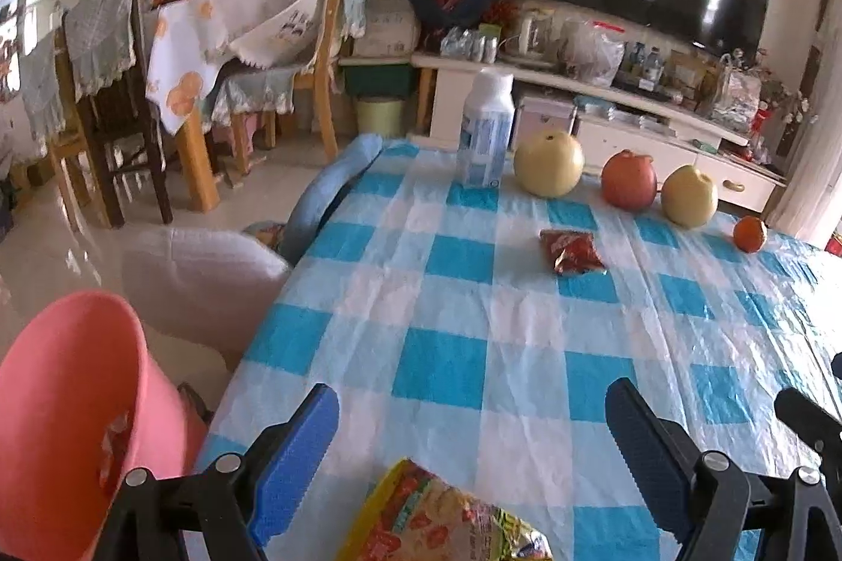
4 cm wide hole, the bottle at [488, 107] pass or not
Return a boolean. False
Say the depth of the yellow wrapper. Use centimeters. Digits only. 13.2
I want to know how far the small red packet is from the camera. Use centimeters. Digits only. 30.2
